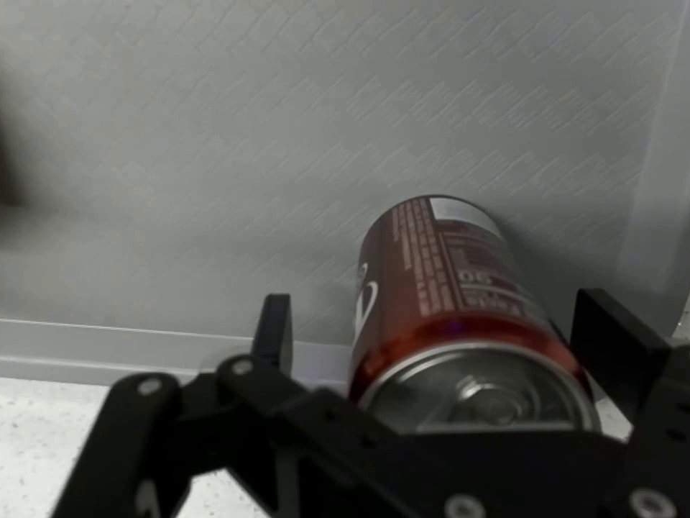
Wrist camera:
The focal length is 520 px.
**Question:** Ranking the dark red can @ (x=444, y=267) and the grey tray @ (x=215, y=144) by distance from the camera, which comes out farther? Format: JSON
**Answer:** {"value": "grey tray"}

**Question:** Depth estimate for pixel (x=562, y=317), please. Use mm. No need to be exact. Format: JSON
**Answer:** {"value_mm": 219}

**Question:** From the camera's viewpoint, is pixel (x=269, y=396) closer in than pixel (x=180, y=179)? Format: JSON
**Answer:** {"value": true}

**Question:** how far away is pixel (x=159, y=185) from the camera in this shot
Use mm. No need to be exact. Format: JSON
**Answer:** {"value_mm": 207}

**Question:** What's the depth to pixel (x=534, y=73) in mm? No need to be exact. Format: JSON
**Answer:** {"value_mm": 183}

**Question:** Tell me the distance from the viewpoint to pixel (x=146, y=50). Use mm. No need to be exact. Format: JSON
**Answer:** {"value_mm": 187}

